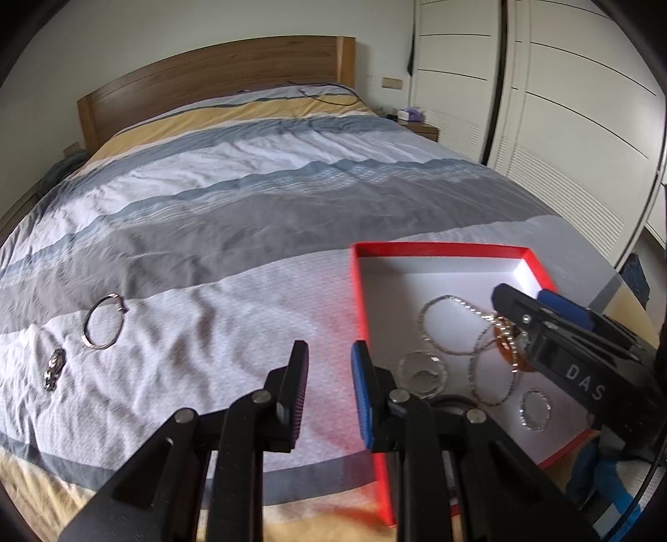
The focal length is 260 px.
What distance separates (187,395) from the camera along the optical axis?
0.157 metres

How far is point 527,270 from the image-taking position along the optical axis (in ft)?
0.731

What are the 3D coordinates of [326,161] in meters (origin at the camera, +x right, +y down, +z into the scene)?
(-0.007, -0.233, 0.460)

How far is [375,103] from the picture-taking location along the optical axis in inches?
59.34

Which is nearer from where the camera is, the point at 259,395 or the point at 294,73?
the point at 259,395

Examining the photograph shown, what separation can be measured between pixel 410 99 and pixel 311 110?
1046 mm

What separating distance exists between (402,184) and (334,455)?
14.89 inches

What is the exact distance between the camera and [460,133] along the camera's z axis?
122.3 cm

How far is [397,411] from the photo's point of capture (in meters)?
0.072

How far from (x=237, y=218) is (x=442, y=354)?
284 millimetres

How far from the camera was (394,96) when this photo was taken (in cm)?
149.5

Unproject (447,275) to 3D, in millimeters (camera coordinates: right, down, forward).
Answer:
(117, -5, 237)

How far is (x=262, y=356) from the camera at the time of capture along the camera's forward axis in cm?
18.3

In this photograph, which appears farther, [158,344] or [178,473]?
[158,344]

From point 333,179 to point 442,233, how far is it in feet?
0.648

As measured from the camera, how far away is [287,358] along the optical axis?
182 millimetres

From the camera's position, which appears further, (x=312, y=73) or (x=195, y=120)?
(x=312, y=73)
